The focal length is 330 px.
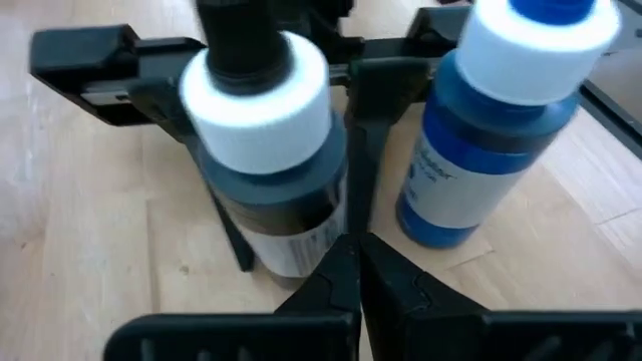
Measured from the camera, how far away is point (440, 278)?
0.129 meters

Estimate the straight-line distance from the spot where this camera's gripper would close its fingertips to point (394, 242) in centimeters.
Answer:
3.5

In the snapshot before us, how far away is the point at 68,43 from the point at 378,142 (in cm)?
12.1

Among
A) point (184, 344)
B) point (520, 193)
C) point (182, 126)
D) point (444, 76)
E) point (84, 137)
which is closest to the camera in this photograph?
point (184, 344)

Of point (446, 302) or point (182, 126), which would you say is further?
point (182, 126)

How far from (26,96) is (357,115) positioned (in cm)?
21.2

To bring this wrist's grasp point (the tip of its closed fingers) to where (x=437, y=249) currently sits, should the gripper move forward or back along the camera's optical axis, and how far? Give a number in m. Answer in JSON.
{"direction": "forward", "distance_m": 0.026}

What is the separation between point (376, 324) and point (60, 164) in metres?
0.183

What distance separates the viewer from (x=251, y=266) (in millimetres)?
134

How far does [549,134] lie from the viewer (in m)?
0.077

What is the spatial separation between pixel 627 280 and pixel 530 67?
0.113m

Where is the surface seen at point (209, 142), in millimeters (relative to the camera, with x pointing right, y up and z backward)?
(-24, 9, -67)

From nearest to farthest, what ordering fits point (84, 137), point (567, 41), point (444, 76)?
point (567, 41) → point (444, 76) → point (84, 137)

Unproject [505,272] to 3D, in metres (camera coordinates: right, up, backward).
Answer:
(0.072, -0.035, -0.129)

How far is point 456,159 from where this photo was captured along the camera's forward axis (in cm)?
9.2

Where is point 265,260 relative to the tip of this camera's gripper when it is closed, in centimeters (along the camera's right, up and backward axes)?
(-3.0, -0.7, -0.1)

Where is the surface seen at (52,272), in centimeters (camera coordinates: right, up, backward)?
(-11.8, -3.8, -14.0)

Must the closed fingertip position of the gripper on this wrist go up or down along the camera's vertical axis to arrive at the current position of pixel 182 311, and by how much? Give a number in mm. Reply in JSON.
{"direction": "down", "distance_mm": 31}

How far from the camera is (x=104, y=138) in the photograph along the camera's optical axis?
0.179 m

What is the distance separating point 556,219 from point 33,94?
29.7 centimetres

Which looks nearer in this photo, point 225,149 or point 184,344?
point 184,344

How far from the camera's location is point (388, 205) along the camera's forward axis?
0.482 feet

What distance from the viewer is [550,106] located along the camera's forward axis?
0.247 feet

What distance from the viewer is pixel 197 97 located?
6.0 cm

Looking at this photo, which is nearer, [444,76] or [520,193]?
[444,76]

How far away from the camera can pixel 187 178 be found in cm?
16.1

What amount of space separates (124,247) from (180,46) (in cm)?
9.0
